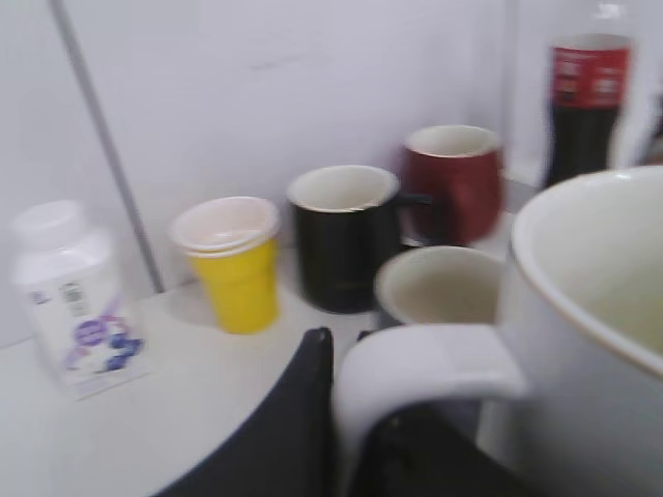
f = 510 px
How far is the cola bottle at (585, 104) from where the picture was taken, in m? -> 0.401 m
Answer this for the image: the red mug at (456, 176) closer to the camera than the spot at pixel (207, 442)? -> no
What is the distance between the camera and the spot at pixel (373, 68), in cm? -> 45.9 cm
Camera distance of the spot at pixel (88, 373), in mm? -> 332 mm
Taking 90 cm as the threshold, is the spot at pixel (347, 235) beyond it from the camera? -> no
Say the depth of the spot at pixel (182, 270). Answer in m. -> 0.442 m
